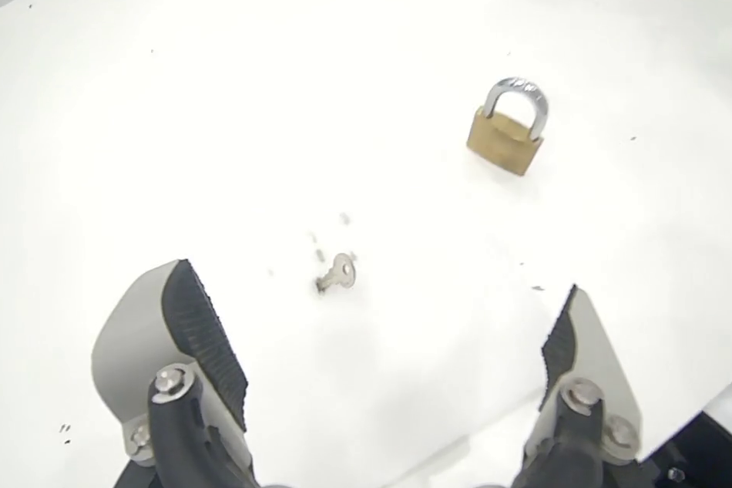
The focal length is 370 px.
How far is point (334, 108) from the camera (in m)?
0.265
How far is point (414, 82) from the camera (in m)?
0.273
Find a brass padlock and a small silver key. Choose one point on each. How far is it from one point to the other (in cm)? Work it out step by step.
Brass padlock: at (499, 138), depth ≈ 22.9 cm
Small silver key: at (341, 274), depth ≈ 22.1 cm
Difference in the image plane ≈ 12.9 cm
Depth difference = 22.9 - 22.1 = 0.8 cm
Distance = sqrt(difference in the image plane^2 + depth difference^2) = sqrt(12.9^2 + 0.8^2) = 12.9 cm
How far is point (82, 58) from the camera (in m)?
0.284
